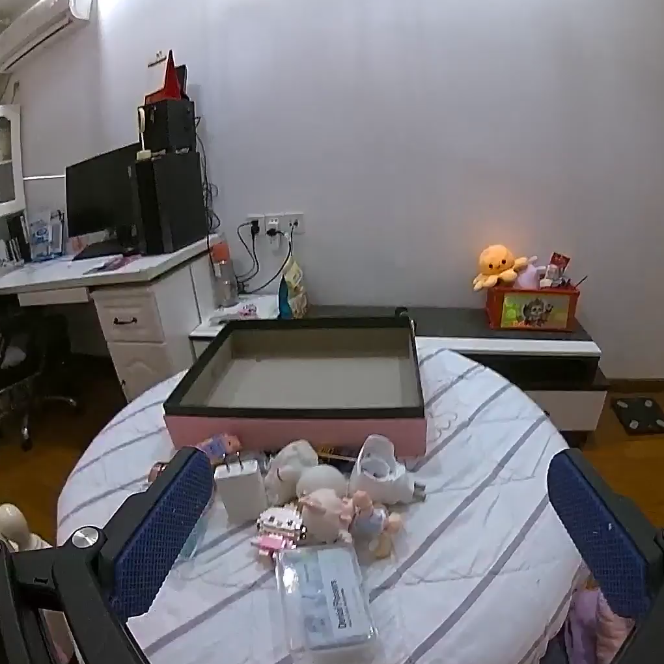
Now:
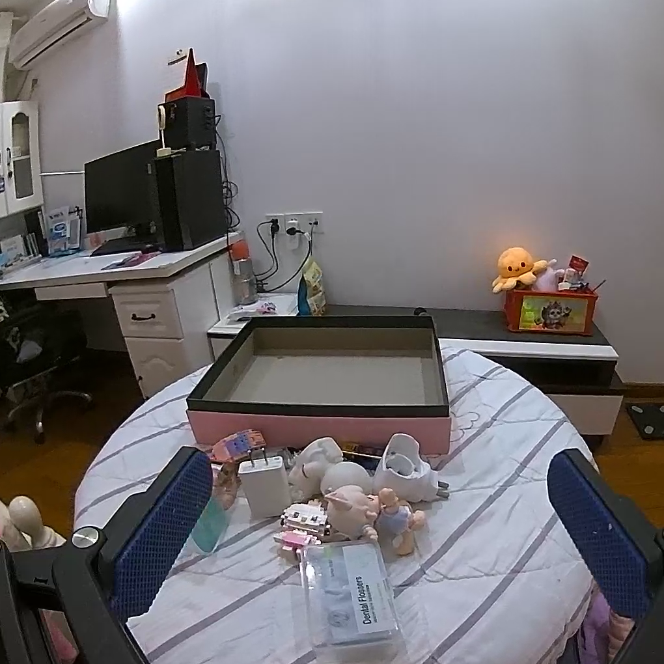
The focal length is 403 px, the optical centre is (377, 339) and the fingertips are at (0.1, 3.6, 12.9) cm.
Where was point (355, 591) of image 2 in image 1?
[330, 595]
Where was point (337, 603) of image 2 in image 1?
[313, 607]
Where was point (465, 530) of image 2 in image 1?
[442, 532]
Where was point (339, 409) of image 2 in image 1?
[316, 412]
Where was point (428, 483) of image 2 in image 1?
[403, 485]
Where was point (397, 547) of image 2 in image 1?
[373, 550]
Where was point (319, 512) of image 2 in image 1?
[294, 516]
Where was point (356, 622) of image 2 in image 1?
[331, 627]
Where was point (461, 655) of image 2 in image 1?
[440, 658]
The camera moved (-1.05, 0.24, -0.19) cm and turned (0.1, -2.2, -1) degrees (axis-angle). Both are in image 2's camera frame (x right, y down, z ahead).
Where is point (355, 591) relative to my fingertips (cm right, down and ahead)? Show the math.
In image 1: (330, 595)
Lens distortion: too large to triangulate
Estimated depth ≈ 23.1 cm
Right of the camera ≈ -1.4 cm
Down from the camera ≈ 16.9 cm
From the fingertips = (right, down, depth) − fingertips = (-1.4, 16.9, 23.1) − (0.1, 3.6, 12.9) = (-1.5, 13.3, 10.2) cm
If I closed now, would that point be between the fingertips? no
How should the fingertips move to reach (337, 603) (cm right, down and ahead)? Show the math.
In image 1: (313, 607)
Lens distortion: too large to triangulate
Estimated depth ≈ 22.4 cm
Right of the camera ≈ -2.6 cm
Down from the camera ≈ 17.5 cm
From the fingertips = (right, down, depth) − fingertips = (-2.6, 17.5, 22.4) − (0.1, 3.6, 12.9) = (-2.7, 13.9, 9.5) cm
If I closed now, would that point be between the fingertips? no
